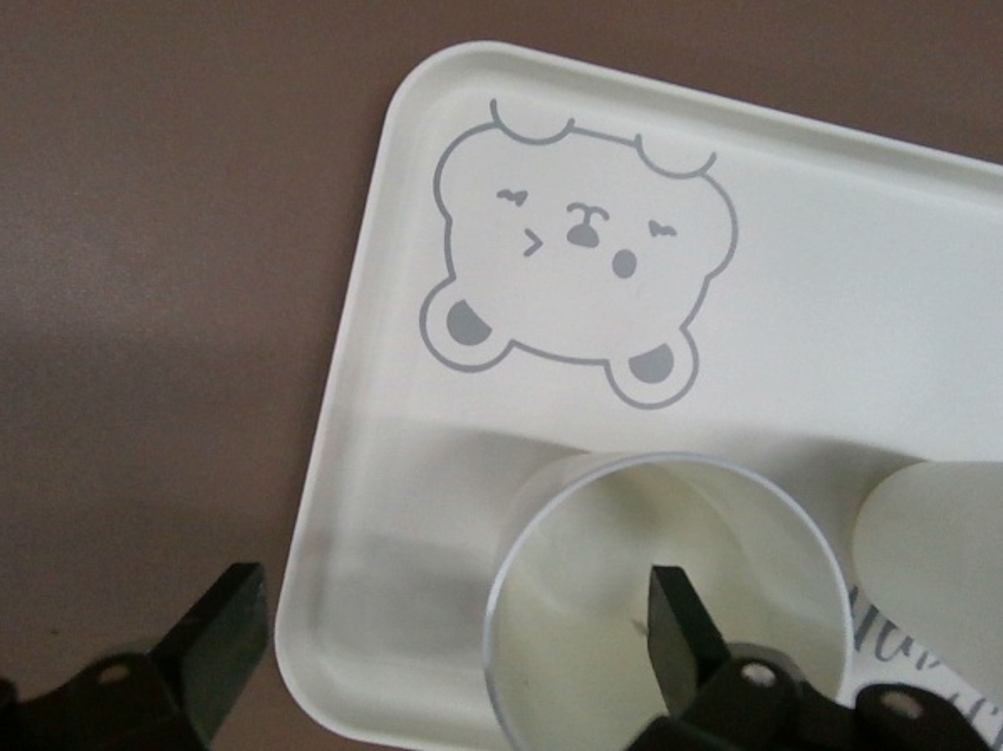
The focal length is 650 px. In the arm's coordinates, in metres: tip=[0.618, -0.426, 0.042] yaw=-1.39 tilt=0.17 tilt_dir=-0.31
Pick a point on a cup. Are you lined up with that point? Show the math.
Cup: pixel (599, 517)
Spot straight below the gripper: (456, 557)
Gap right in the image ≈ 0.047 m
Gap up in the image ≈ 0.012 m
Image right, in the arm's axes = (cos(yaw), sin(yaw)) = (cos(-1.39), sin(-1.39)) = (0.180, -0.984)
Image up, in the arm's axes = (-sin(yaw), cos(yaw)) = (0.984, 0.180)
Move = gap right × image right + gap up × image up = 0.047 × (0.180, -0.984) + 0.012 × (0.984, 0.180) = (0.020, -0.044) m
Target = tip + move = (0.618, -0.426) + (0.020, -0.044) = (0.638, -0.470) m
Length of the move = √(0.020² + (-0.044)²) = 0.048 m
Lined up (within 0.02 m)? 0.048 ≥ 0.02, so no
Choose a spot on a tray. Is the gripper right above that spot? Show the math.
Tray: pixel (611, 260)
Spot straight below the gripper: (456, 557)
Gap right in the image ≈ 0.053 m
Gap up in the image ≈ 0.096 m
Image right, in the arm's axes = (cos(yaw), sin(yaw)) = (cos(-1.39), sin(-1.39)) = (0.180, -0.984)
Image up, in the arm's axes = (-sin(yaw), cos(yaw)) = (0.984, 0.180)
Move = gap right × image right + gap up × image up = 0.053 × (0.180, -0.984) + 0.096 × (0.984, 0.180) = (0.104, -0.035) m
Target = tip + move = (0.618, -0.426) + (0.104, -0.035) = (0.722, -0.461) m
Length of the move = √(0.104² + (-0.035)²) = 0.110 m
Lined up (within 0.02 m)? 0.110 ≥ 0.02, so no
